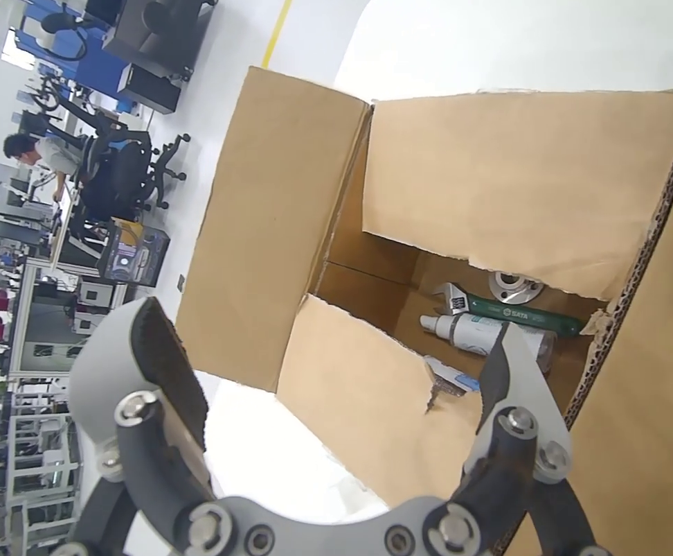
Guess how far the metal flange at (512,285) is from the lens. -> 34.3 centimeters
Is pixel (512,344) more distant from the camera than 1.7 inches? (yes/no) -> yes
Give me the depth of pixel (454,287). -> 39.3 centimeters
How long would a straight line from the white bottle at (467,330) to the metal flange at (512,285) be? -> 6.5 centimeters
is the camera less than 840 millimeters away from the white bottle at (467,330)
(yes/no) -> yes
